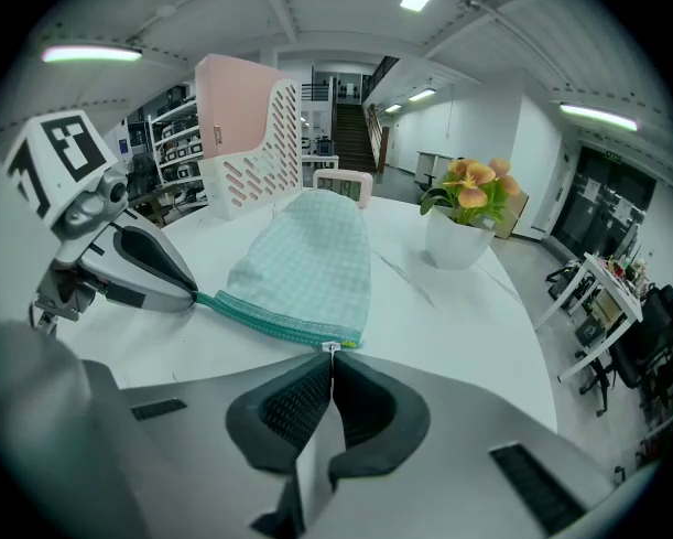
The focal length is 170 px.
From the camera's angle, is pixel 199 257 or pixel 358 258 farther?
pixel 199 257

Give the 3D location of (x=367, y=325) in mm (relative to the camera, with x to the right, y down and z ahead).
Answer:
(26, 48, 137)

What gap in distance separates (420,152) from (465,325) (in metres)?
4.415

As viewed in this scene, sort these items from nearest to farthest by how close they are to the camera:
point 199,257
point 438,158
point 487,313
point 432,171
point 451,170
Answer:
point 487,313
point 451,170
point 199,257
point 438,158
point 432,171

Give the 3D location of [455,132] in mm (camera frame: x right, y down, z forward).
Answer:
(2386, -2727, 2334)

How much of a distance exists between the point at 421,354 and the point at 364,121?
17.734ft

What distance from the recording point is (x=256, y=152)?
0.938 ft

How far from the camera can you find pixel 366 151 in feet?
12.717

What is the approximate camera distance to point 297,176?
43.0 centimetres

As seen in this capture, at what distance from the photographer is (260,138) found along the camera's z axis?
10.96 inches

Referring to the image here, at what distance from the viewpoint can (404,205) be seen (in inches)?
15.84

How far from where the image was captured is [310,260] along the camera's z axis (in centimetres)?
16.1

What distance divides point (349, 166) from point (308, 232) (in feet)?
15.283

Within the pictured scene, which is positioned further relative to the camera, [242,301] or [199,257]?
[199,257]

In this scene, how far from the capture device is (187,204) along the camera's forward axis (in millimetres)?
2274

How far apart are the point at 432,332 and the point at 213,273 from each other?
0.815 feet

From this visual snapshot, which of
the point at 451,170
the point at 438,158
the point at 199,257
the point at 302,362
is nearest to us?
the point at 302,362

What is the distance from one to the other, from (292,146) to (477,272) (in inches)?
18.97

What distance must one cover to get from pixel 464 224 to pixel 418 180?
415.5 cm

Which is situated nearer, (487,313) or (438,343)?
(438,343)

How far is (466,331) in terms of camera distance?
0.130m

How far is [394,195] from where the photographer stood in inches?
116.43

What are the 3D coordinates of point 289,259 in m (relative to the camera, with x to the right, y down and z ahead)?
(-0.046, -0.010, 0.158)
